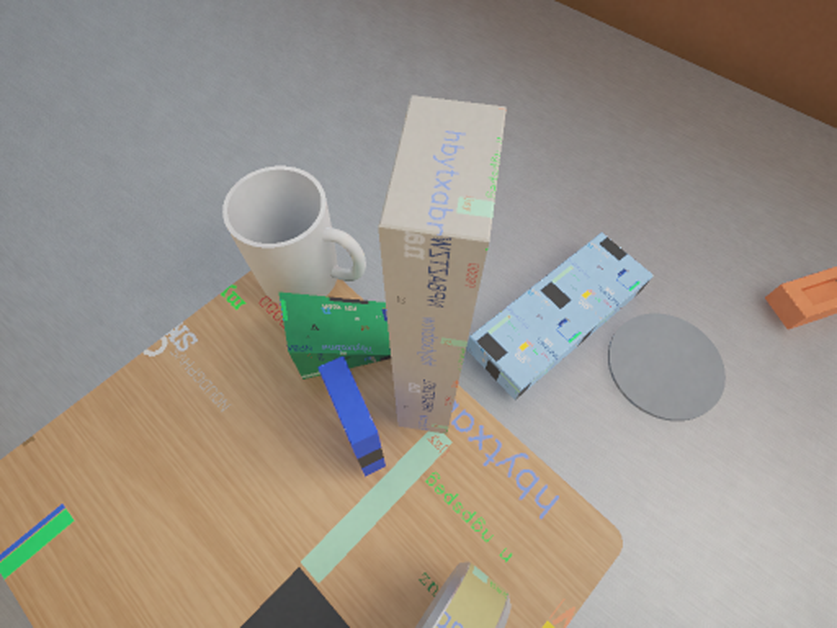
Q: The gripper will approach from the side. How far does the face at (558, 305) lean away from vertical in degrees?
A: 90°
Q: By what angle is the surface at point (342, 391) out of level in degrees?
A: 0°
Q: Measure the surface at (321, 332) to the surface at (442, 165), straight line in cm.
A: 23 centimeters
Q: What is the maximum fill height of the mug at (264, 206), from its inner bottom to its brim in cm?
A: 8 centimeters
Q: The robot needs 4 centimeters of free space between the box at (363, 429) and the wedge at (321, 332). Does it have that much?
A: no
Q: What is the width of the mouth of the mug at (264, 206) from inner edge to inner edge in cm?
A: 7 centimeters
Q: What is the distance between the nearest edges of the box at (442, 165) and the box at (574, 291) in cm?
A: 1 centimeter
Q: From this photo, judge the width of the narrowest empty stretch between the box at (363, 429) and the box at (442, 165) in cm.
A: 2 centimeters
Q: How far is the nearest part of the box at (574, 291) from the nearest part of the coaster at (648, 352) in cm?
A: 1 centimeter
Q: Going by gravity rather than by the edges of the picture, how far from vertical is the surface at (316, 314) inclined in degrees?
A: 56°
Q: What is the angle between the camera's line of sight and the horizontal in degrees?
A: 63°
